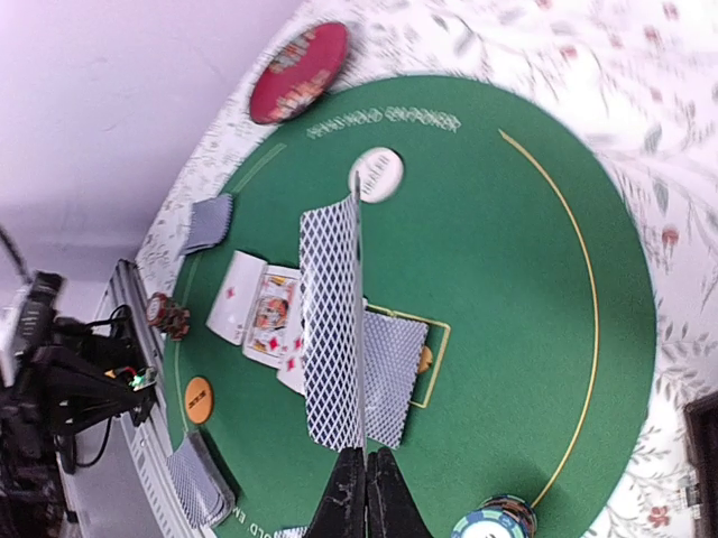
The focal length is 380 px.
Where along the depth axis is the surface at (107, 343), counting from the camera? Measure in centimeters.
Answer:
approximately 43.4 centimeters
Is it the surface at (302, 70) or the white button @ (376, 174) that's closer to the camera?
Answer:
the white button @ (376, 174)
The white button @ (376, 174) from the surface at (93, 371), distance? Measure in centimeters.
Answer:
approximately 28.8 centimeters
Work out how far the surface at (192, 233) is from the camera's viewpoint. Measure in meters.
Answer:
approximately 0.442 meters
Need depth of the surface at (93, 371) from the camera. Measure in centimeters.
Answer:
approximately 25.5 centimeters
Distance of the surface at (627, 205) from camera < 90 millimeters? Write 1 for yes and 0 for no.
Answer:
0
